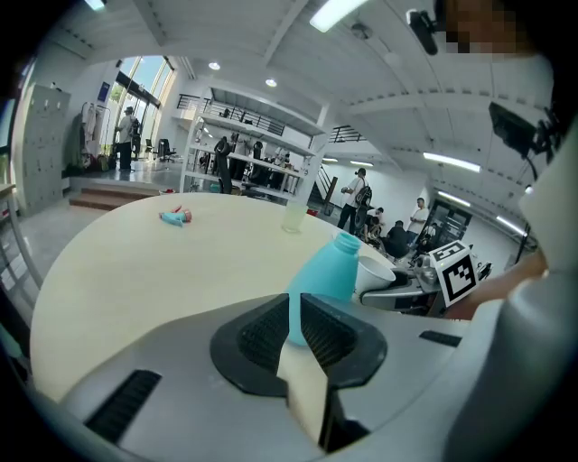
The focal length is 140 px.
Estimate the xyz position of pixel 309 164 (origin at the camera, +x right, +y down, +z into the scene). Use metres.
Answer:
(0.298, -1.132, 2.262)

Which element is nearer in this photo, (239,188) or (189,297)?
(189,297)

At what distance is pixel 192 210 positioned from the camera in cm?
37.9

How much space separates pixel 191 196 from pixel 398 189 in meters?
5.418

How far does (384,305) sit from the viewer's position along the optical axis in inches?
6.59

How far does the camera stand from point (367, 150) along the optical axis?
3890 millimetres

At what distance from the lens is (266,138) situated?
1.886 meters

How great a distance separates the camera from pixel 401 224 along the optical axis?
2.779m

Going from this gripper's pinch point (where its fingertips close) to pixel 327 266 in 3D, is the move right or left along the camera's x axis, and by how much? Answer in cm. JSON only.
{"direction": "right", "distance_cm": 2.5}

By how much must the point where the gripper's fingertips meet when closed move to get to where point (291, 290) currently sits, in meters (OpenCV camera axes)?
(-0.009, 0.015, 0.034)

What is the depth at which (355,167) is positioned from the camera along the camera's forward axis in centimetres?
490.4

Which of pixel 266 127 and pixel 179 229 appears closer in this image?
pixel 179 229

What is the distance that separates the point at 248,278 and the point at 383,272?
0.808 ft

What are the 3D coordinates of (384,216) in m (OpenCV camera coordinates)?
(3.246, -0.450, 4.289)

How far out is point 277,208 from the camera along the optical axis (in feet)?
2.378

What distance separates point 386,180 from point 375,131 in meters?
2.087

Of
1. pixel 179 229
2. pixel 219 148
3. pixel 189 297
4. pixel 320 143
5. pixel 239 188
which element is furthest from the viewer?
pixel 320 143

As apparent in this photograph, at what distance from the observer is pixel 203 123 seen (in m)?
1.546

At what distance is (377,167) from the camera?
4.412 metres

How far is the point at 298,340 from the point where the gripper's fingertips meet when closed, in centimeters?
8.7

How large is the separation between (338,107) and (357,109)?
0.390m

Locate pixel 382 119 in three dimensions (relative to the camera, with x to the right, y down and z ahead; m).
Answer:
(1.939, -2.361, 2.142)

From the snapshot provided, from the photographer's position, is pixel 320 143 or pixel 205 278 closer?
pixel 205 278

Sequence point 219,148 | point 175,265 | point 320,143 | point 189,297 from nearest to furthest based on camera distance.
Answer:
point 189,297 < point 175,265 < point 219,148 < point 320,143

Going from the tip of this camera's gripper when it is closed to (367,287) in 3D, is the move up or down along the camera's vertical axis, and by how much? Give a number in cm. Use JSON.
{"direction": "down", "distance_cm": 4.1}

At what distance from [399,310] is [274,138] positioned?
2218 millimetres

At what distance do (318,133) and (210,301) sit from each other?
2.644 m
